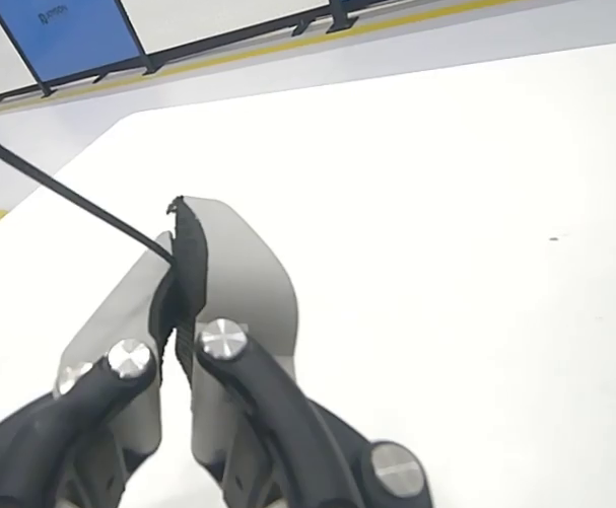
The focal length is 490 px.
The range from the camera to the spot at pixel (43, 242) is 43.2 centimeters.
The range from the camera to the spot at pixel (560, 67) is 40.4 centimeters.
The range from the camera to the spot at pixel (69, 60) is 282.2 centimeters.
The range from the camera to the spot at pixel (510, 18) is 168.0 centimeters.
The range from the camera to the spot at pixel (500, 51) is 155.0 centimeters.
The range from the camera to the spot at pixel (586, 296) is 25.8 centimeters.
